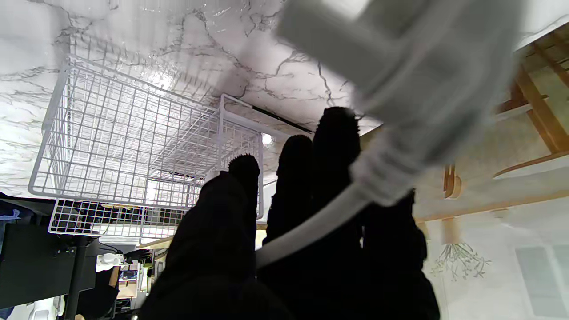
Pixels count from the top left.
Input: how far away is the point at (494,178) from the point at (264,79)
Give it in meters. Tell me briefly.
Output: Roughly 0.444 m.
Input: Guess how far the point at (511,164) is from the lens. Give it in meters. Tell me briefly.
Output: Roughly 0.417 m.
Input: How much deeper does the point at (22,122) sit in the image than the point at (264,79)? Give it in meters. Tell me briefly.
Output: The point at (22,122) sits 0.056 m further back.
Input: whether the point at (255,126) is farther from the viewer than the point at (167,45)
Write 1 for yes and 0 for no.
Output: 1
